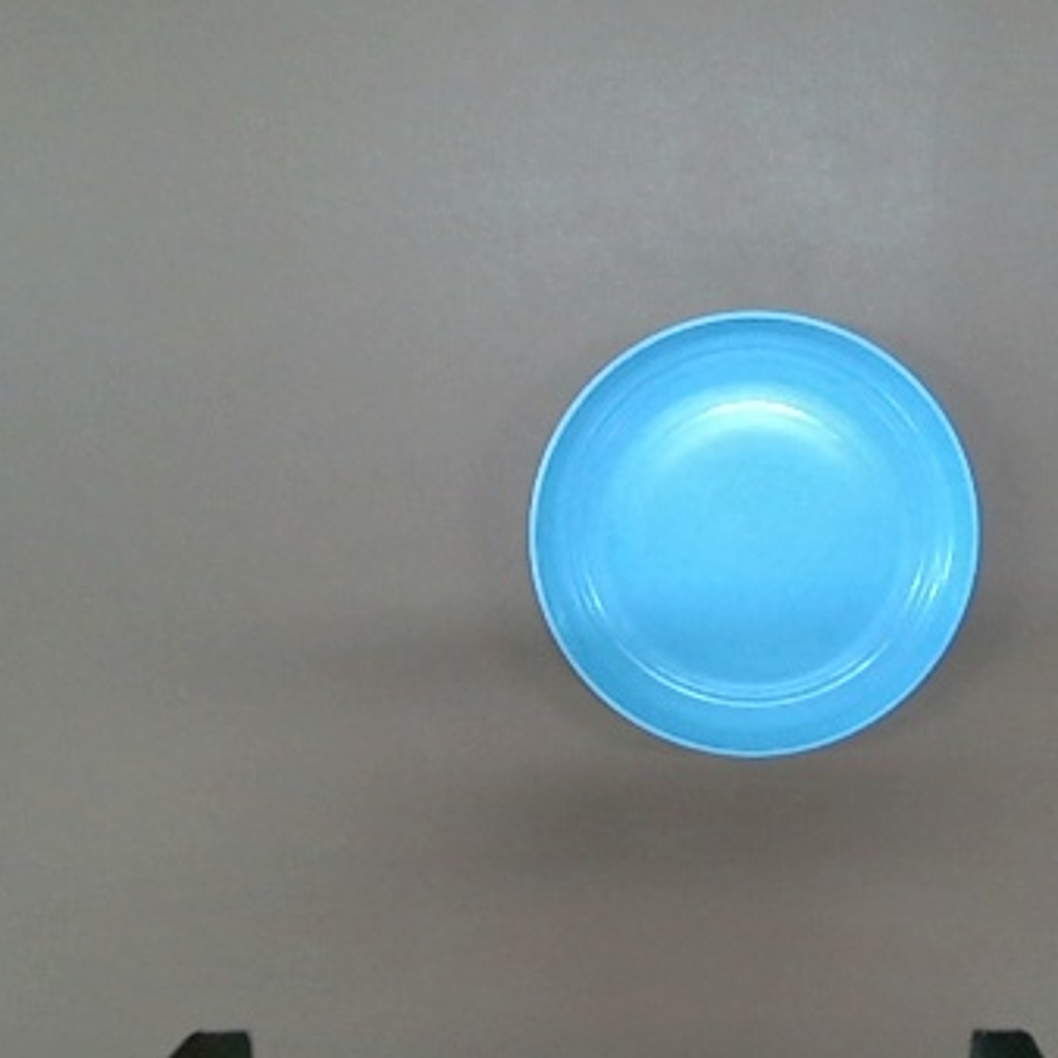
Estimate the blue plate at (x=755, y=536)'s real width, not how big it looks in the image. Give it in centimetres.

It measures about 19.6 cm.

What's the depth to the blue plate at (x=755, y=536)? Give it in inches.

The blue plate at (x=755, y=536) sits about 21.7 in away.

